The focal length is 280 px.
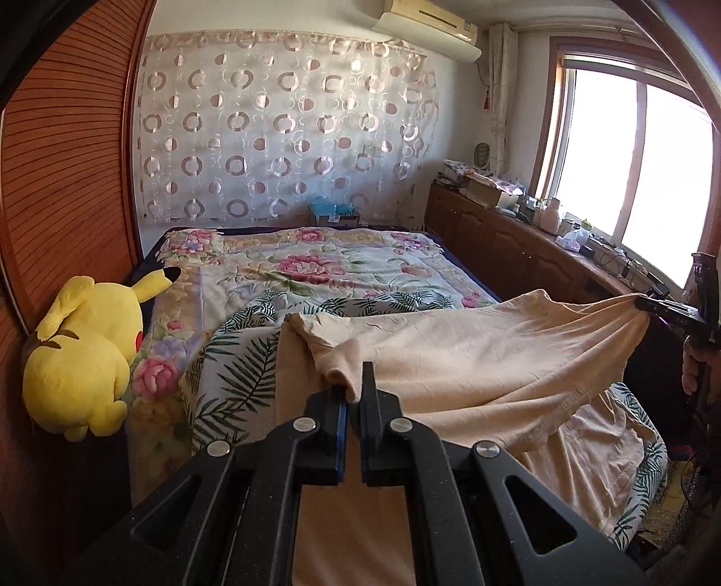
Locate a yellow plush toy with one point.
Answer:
(80, 351)

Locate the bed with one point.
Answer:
(316, 265)

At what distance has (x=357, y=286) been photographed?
3.149 feet

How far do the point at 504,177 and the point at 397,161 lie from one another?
2.777ft

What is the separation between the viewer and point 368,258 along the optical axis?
1.201 meters

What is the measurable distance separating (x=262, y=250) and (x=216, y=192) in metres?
0.894

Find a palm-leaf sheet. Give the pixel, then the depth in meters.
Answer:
[235,360], 0.288 meters

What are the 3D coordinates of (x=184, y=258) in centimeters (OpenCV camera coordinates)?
(-65.7, -17.3, 93.2)

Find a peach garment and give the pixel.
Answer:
(473, 351)

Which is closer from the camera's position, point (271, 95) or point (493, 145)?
point (271, 95)

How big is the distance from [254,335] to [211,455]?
279 mm

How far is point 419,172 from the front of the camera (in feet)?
6.554

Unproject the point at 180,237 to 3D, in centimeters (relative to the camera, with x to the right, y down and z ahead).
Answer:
(-76.3, -28.8, 103.5)

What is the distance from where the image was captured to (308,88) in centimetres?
142.3

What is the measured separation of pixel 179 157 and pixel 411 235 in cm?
158.7

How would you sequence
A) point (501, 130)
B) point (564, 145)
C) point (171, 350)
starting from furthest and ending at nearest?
point (501, 130)
point (564, 145)
point (171, 350)

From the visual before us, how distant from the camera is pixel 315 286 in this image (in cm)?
92.5

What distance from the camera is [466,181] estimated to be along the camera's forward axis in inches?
69.85

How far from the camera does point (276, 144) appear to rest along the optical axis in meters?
1.588

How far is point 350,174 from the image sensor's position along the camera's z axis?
1.878m

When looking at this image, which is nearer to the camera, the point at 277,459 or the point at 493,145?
the point at 277,459
